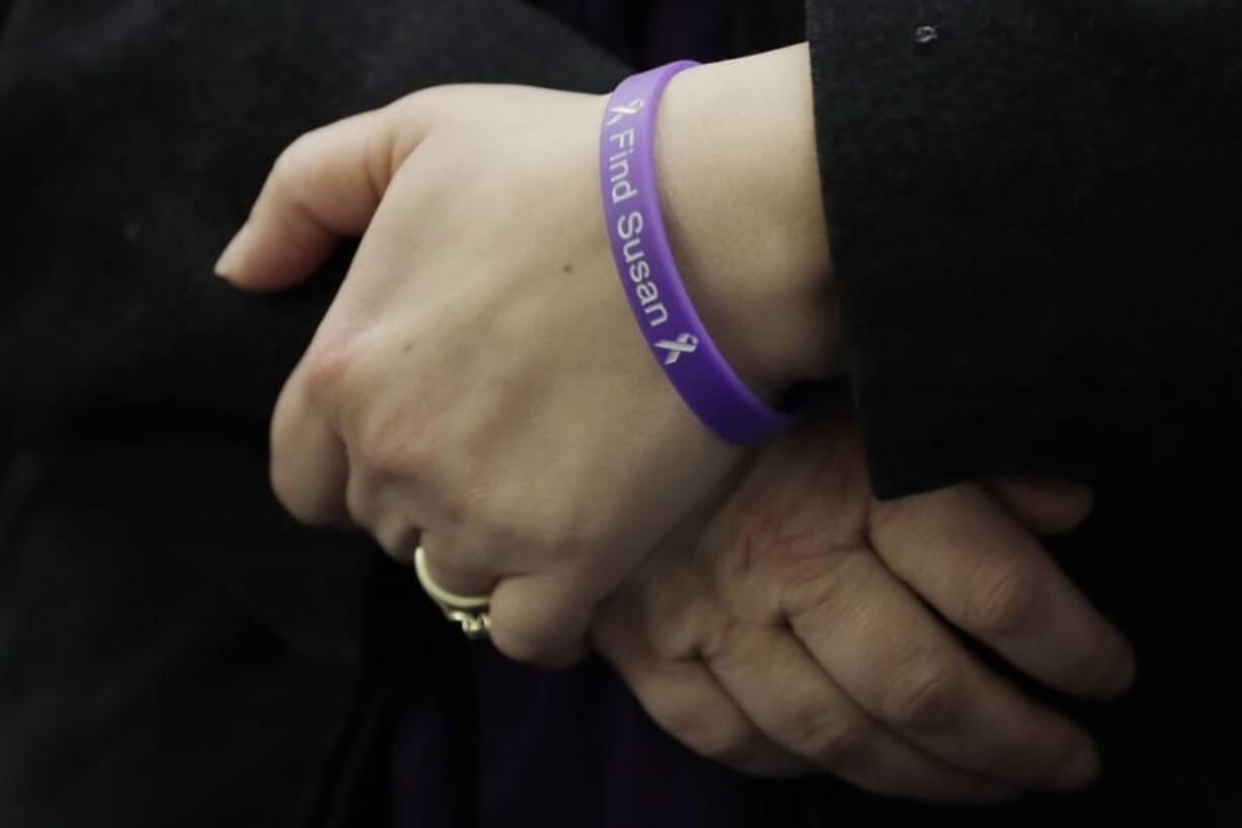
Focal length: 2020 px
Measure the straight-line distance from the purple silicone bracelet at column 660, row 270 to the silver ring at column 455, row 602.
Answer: The actual distance between the purple silicone bracelet at column 660, row 270 and the silver ring at column 455, row 602 is close to 8.5 centimetres.
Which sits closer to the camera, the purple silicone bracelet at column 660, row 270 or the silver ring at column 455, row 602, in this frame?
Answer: Between the purple silicone bracelet at column 660, row 270 and the silver ring at column 455, row 602, the one closer to the camera is the purple silicone bracelet.
